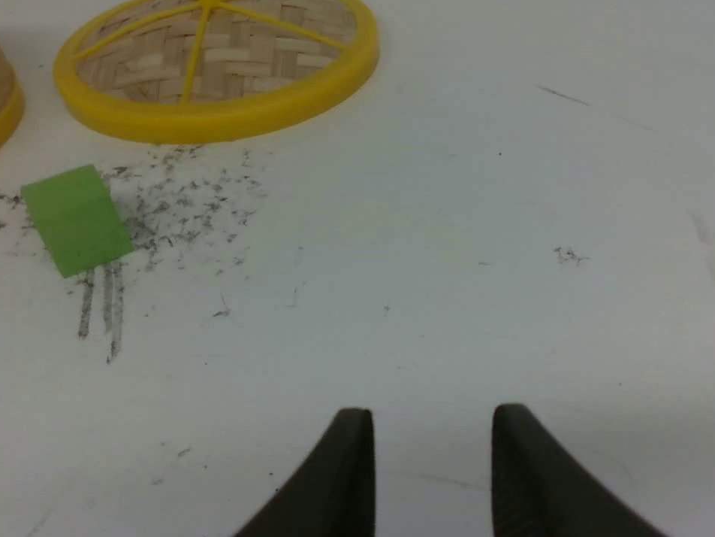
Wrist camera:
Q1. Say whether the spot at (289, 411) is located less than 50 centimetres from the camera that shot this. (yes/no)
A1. yes

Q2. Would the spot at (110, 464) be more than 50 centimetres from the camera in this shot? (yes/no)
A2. no

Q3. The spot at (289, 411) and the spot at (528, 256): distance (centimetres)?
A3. 13.2 centimetres

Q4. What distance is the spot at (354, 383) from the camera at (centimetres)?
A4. 26.9 centimetres

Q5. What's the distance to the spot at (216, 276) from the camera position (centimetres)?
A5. 32.6 centimetres

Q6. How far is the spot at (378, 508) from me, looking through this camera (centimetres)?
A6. 22.8 centimetres

